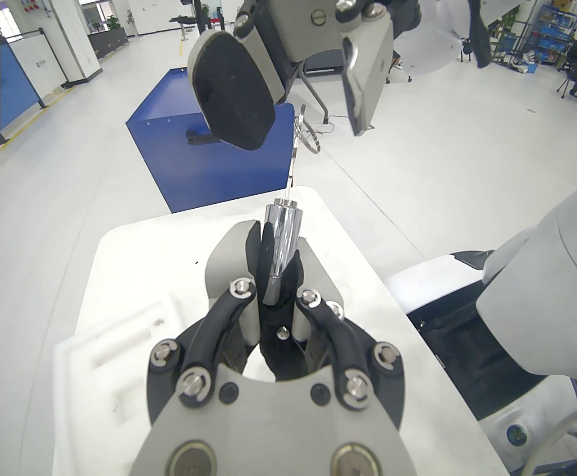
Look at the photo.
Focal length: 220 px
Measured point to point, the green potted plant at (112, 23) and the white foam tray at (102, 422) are 763.7 centimetres apart.
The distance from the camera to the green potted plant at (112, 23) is 442.0 centimetres.
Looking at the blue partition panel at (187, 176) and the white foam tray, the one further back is the blue partition panel.
